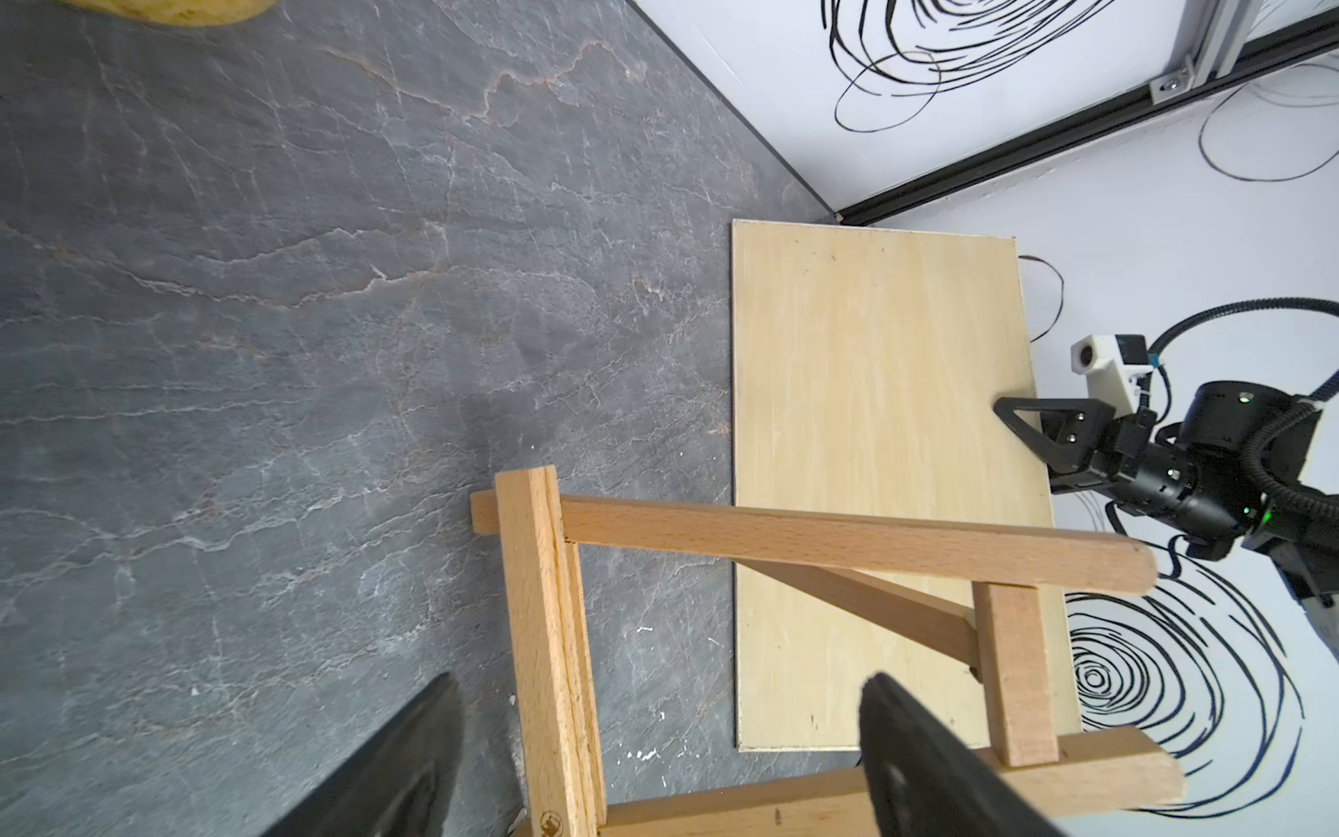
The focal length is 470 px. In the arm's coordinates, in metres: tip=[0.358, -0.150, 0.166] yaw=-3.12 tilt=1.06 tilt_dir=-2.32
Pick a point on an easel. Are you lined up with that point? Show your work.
Easel: at (1095, 771)
Going straight down, the gripper lands at: (367, 610)
Gap right in the picture ≈ 0.158 m
Gap up in the picture ≈ -0.049 m
Picture right, in the arm's axes = (cos(yaw), sin(yaw)) = (cos(-3.12), sin(-3.12)) = (-1.000, -0.022)
Picture up, in the arm's axes = (-sin(yaw), cos(yaw)) = (0.022, -1.000)
Move = gap right × picture right + gap up × picture up = 0.158 × (-1.000, -0.022) + (-0.049) × (0.022, -1.000) = (-0.159, 0.046) m
Target = tip + move = (0.358, -0.150) + (-0.159, 0.046) = (0.199, -0.104) m
Distance to move = √((-0.159)² + 0.046²) = 0.166 m
Lined up (within 0.02 m)? 0.166 ≥ 0.02, so no
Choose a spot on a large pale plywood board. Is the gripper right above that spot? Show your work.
Large pale plywood board: at (881, 333)
Going straight down, the gripper lands at: (367, 610)
Gap right in the picture ≈ 0.395 m
Gap up in the picture ≈ 0.207 m
Picture right, in the arm's axes = (cos(yaw), sin(yaw)) = (cos(-3.12), sin(-3.12)) = (-1.000, -0.022)
Picture up, in the arm's axes = (-sin(yaw), cos(yaw)) = (0.022, -1.000)
Move = gap right × picture right + gap up × picture up = 0.395 × (-1.000, -0.022) + 0.207 × (0.022, -1.000) = (-0.390, -0.216) m
Target = tip + move = (0.358, -0.150) + (-0.390, -0.216) = (-0.032, -0.366) m
Distance to move = √((-0.390)² + (-0.216)²) = 0.446 m
Lined up (within 0.02 m)? 0.446 ≥ 0.02, so no
